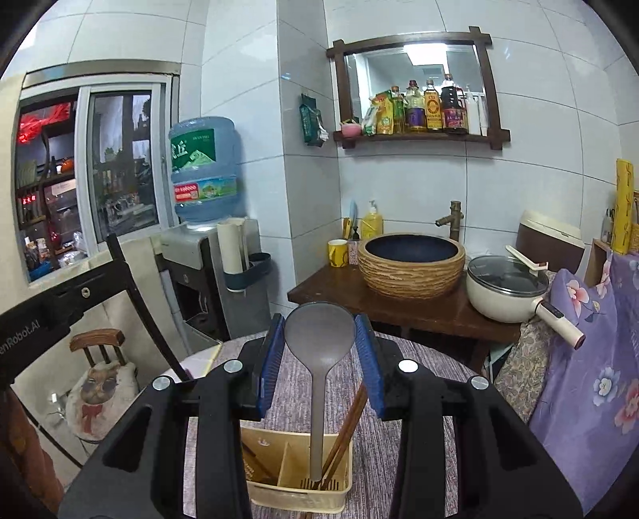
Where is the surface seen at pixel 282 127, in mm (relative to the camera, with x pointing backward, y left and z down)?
(-752, 128, -447)

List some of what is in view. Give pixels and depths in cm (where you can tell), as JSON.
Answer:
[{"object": "basin", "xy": [411, 265], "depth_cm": 65.5}, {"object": "grey spoon", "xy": [319, 331], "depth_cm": 11.5}, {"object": "lidded pot", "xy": [507, 290], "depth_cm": 49.1}, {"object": "purple woven mat", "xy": [383, 443], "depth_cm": 30.8}, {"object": "water dispenser", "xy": [204, 256]}]

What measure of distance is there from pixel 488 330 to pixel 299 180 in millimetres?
801

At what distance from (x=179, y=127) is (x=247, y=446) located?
0.898m

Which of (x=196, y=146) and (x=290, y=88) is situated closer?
(x=196, y=146)

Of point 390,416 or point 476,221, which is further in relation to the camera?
point 476,221

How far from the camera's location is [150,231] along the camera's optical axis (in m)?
0.867

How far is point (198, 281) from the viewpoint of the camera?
789mm

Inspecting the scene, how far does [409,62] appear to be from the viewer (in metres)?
0.760

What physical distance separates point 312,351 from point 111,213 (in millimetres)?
1057

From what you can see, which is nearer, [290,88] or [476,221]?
[290,88]

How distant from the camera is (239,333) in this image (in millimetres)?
906

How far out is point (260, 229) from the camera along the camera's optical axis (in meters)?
0.938

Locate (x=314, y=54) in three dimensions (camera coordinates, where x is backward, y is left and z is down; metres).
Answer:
(-0.820, 0.025, -0.908)

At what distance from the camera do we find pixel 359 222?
112.0 centimetres

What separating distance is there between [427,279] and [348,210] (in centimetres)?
60.0

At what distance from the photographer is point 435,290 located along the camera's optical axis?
67.8 cm

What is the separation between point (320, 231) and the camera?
3.407ft
